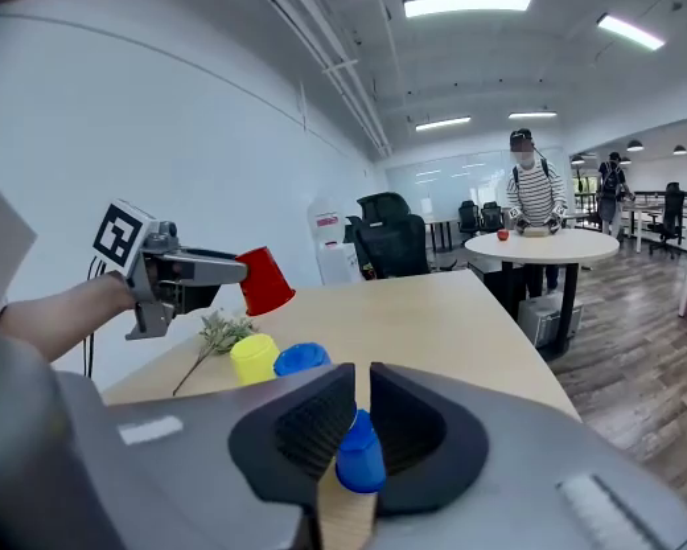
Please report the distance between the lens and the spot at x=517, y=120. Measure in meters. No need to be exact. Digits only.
3.03
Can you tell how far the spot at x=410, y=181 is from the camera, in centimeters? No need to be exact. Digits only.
476
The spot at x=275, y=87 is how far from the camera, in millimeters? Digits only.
1362
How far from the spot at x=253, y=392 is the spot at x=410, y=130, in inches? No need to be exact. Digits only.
232
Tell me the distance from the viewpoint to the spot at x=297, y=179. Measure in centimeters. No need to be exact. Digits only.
167
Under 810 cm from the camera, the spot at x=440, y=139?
Yes
